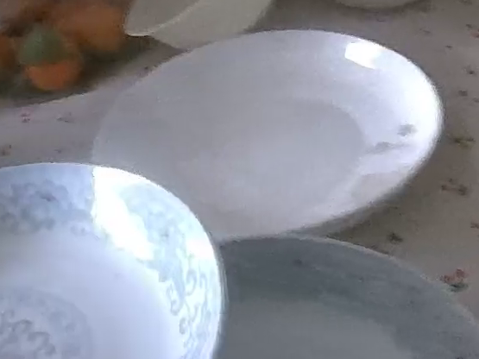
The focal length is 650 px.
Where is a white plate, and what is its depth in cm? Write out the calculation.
Location: (294, 128)
Opposite edges: (94, 146), (442, 121)
Apparent size = sqrt((442 - 94)^2 + (146 - 121)^2) = 349 px
Actual size ≈ 17.3 cm
Depth = focal length * actual size / apparent size = 650 * 17.3 / 349 = 32.2 cm
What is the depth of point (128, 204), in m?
0.197
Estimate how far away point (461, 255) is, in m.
0.254
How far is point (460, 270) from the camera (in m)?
0.248
